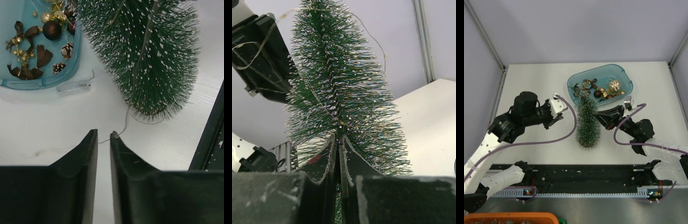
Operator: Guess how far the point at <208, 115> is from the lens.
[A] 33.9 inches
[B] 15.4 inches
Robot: [B]
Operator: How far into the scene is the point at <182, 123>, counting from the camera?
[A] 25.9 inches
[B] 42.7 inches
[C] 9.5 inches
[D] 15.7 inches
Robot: [D]
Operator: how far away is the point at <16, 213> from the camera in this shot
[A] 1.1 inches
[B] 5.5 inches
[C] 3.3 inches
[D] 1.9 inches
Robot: [A]
